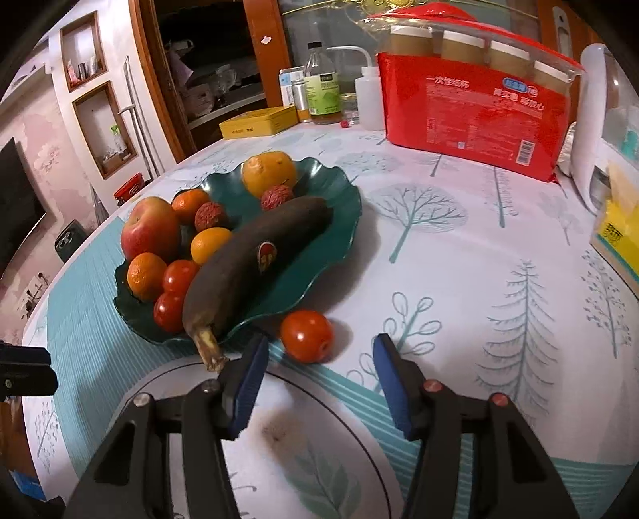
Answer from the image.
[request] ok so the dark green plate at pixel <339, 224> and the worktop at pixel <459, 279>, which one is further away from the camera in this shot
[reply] dark green plate
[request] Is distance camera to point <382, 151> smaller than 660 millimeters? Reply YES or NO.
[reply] YES.
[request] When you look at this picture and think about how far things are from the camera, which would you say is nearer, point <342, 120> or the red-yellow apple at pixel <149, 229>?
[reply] red-yellow apple at pixel <149, 229>
